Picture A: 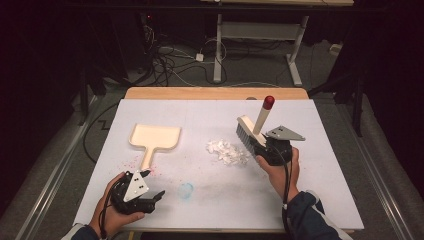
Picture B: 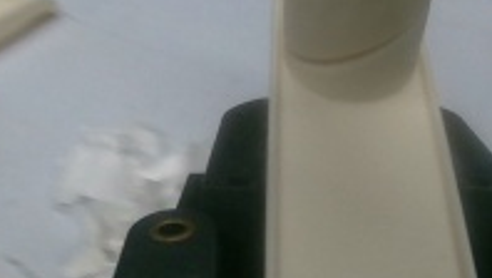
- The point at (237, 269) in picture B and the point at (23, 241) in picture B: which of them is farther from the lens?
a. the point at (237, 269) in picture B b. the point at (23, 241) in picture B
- b
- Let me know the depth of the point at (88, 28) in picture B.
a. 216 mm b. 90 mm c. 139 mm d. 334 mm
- d
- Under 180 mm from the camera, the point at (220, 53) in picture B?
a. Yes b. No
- b
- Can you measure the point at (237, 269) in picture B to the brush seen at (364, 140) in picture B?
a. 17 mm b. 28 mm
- b
